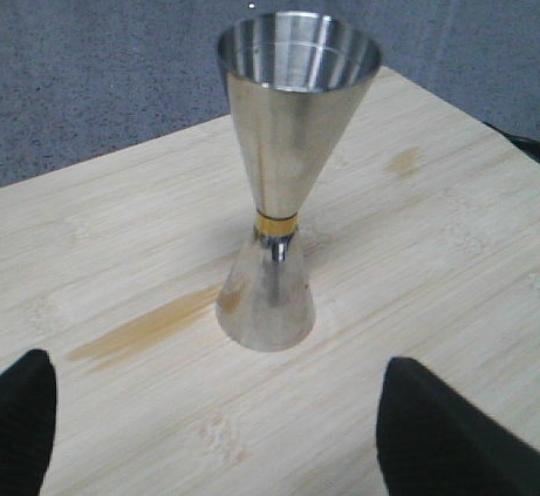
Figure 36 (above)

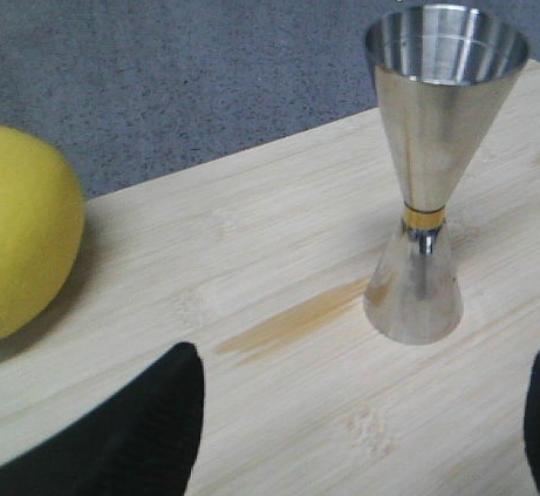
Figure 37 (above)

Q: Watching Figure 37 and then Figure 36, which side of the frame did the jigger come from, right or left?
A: Right.
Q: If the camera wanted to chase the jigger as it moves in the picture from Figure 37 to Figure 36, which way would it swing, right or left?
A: Left.
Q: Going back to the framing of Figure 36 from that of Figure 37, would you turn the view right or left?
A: Right.
